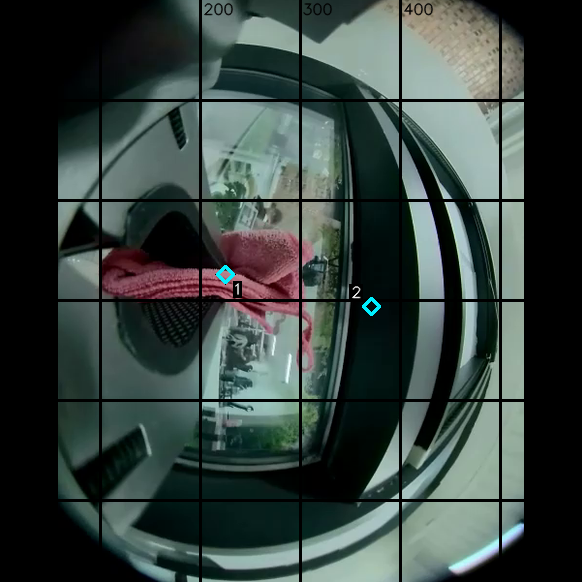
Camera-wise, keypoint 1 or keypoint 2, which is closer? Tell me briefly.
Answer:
Keypoint 1 is closest.
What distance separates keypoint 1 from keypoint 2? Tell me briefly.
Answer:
~129 mm
